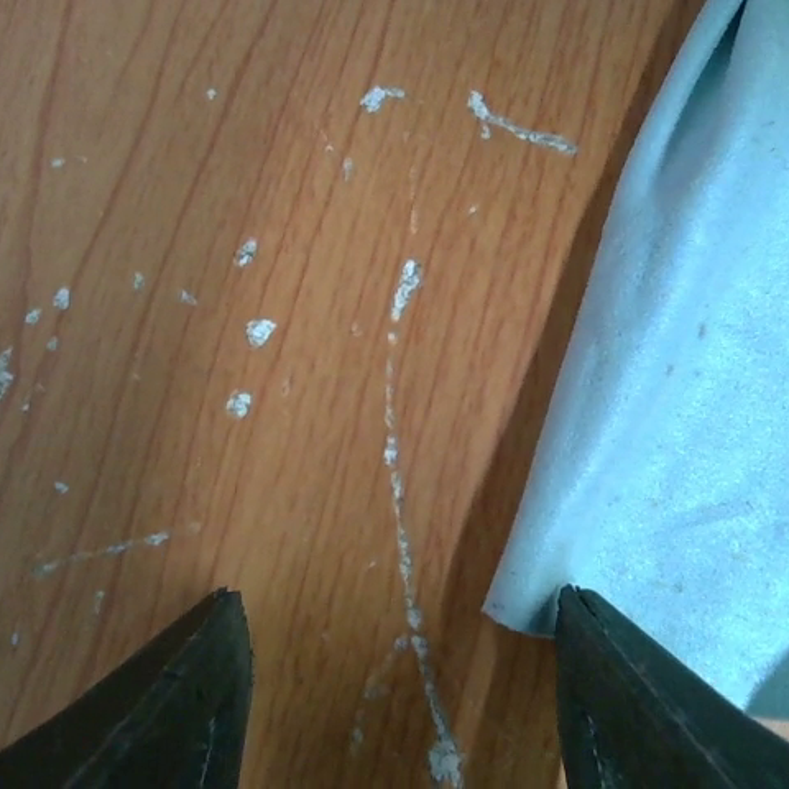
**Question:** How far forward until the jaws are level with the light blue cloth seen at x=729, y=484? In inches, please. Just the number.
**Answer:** 0.6

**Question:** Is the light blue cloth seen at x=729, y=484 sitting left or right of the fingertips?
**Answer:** right

